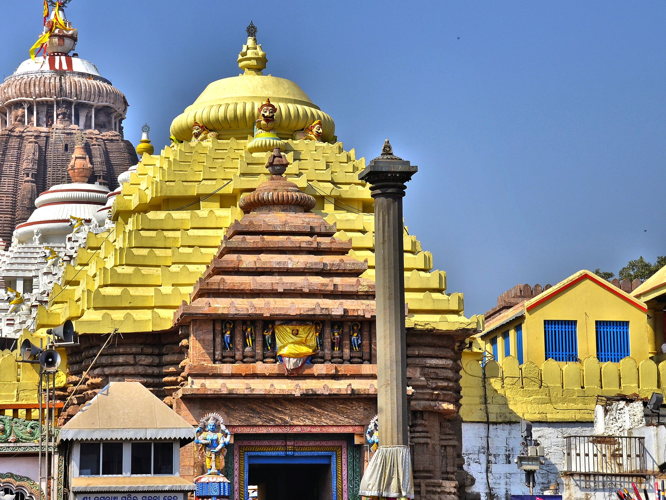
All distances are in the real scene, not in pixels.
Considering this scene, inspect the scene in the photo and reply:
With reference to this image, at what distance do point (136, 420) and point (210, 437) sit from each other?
8.71 ft

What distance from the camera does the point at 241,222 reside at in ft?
102

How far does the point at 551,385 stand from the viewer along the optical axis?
37.7 meters

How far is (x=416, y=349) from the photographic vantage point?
32802 mm

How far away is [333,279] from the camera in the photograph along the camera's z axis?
98.8 feet

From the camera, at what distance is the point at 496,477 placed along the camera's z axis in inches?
1445

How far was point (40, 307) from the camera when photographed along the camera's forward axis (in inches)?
1426

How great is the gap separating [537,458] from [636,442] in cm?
233

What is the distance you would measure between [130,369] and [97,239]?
800cm

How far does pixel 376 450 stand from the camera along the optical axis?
2621cm

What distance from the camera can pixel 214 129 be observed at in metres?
39.8

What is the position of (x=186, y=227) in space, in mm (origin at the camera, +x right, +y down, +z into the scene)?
(-3466, -534, 34778)

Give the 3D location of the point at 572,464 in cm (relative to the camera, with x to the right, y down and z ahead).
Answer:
(573, 514, 3528)

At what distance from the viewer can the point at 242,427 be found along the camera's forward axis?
92.7 ft

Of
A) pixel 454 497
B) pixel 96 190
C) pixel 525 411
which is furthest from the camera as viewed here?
pixel 96 190

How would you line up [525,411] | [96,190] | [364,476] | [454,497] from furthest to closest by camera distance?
[96,190] > [525,411] > [454,497] > [364,476]

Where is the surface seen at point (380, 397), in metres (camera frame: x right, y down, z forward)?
(0.84, 2.57, 25.70)

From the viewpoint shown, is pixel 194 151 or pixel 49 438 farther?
pixel 194 151

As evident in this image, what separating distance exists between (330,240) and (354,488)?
5531 millimetres

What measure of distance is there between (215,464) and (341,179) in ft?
37.7

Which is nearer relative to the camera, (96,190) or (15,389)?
(15,389)

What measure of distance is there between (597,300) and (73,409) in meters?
17.5
